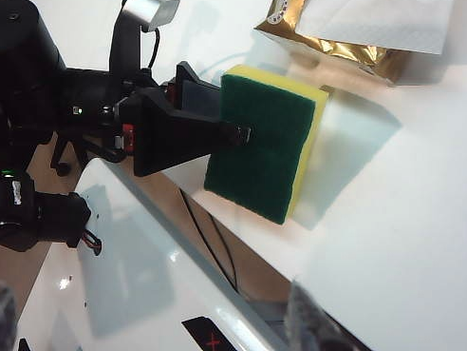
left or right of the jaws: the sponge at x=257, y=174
Right

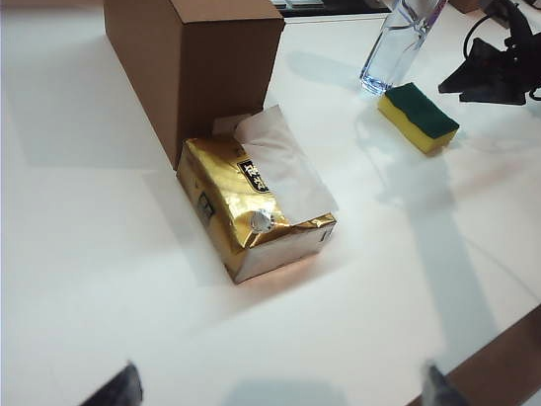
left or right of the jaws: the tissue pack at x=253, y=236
Left

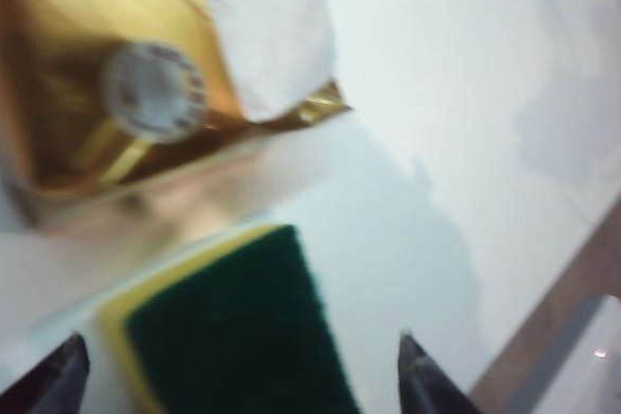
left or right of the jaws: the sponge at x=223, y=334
Left

